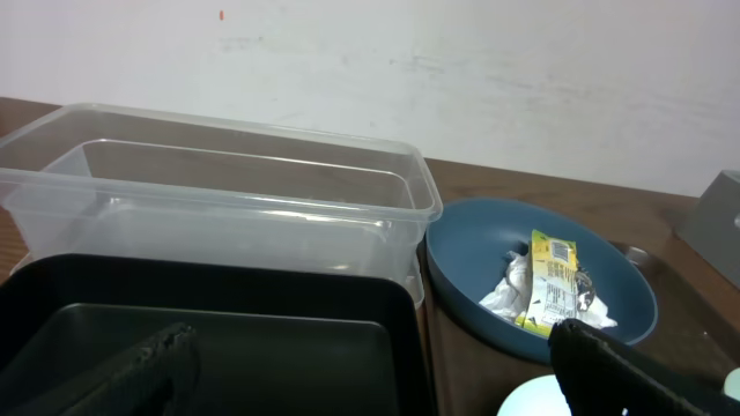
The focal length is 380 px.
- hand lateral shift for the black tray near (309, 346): Left 4.7 centimetres.
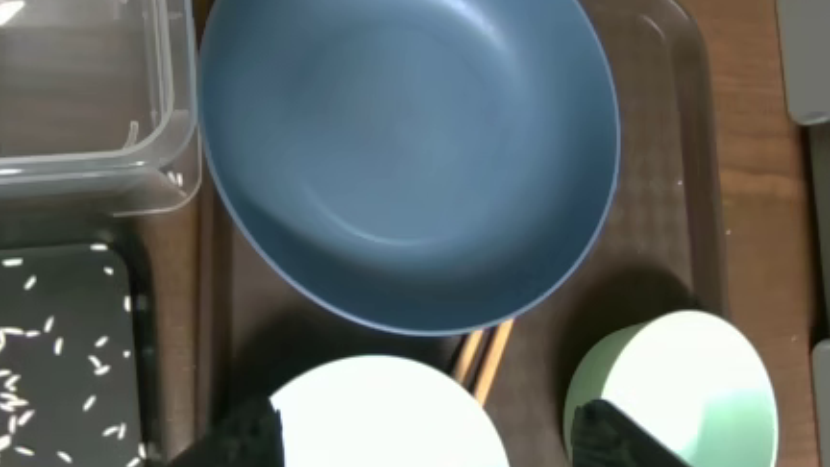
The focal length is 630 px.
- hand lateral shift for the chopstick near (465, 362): Right 2.1 centimetres.
